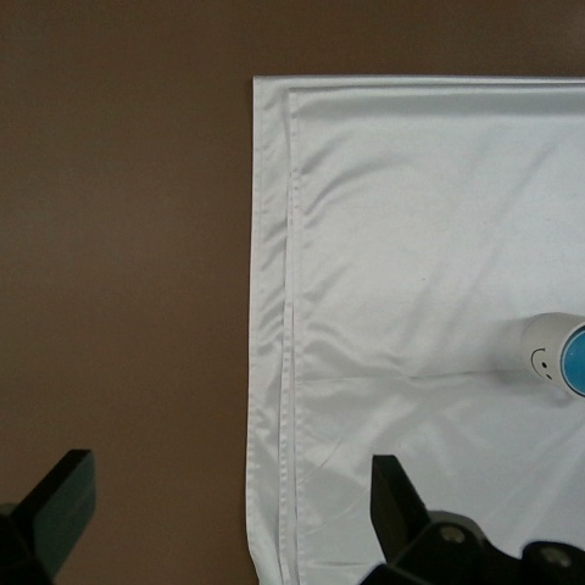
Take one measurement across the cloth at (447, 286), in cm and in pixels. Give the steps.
Physical size ≈ 54.1 cm
Opposite edges: (447, 78), (447, 510)
Size in pixels = 510 - 78 = 432 px
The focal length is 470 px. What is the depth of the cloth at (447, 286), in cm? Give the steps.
Depth = focal length * physical size / size in pixels = 470 * 54.1 / 432 = 58.9 cm
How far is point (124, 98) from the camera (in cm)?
57.4
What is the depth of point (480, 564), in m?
0.098
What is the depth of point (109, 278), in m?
0.592
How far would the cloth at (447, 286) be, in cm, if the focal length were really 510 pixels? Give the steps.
Depth = focal length * physical size / size in pixels = 510 * 54.1 / 432 = 63.9 cm
